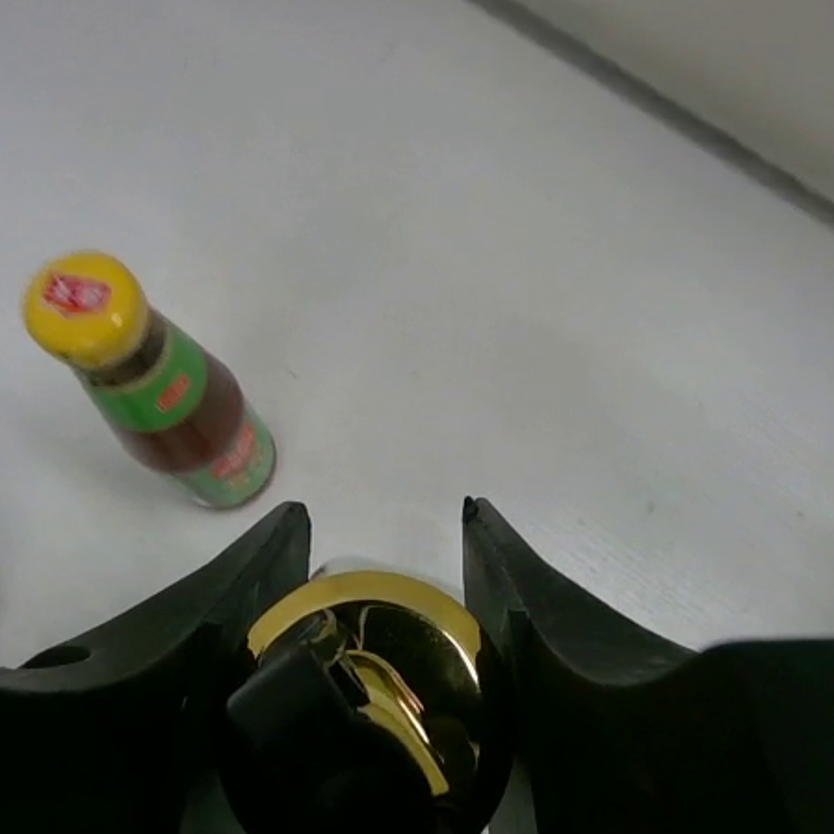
The real width of the shaker lid is roughly 1.3 in.
From the lens, the sauce bottle @ (179, 415) is about 10.2 in away.
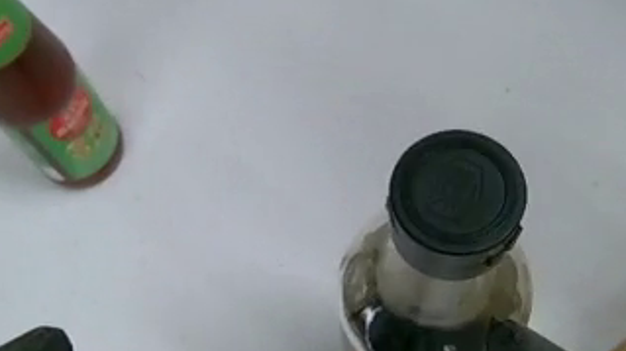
From the lens, the sauce bottle @ (18, 69) is about 13.9 in away.
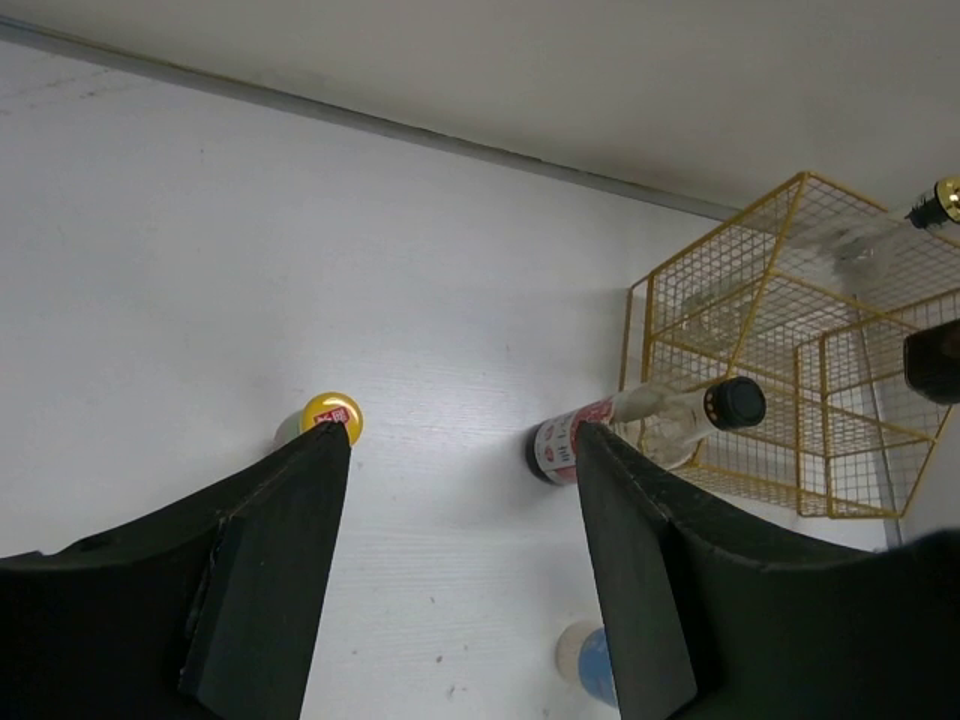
From the lens, the shaker lid @ (735, 404) is about 13.6 in away.
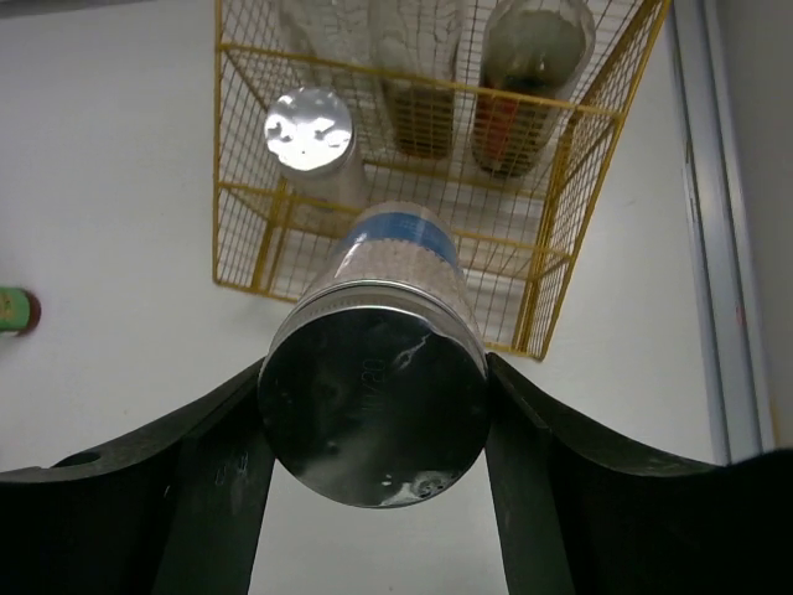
From the lens, the basket is about 18.9 in away.
